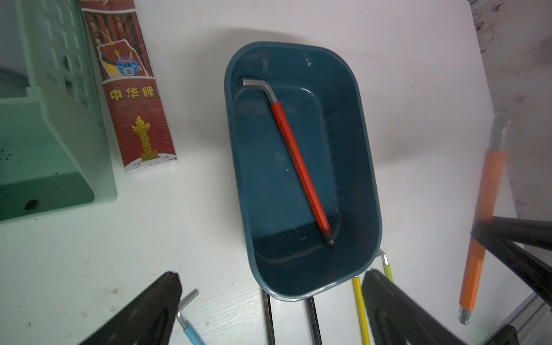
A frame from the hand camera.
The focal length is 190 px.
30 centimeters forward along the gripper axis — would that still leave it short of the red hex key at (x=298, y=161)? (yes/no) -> no
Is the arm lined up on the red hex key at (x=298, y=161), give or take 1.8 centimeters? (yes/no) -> no
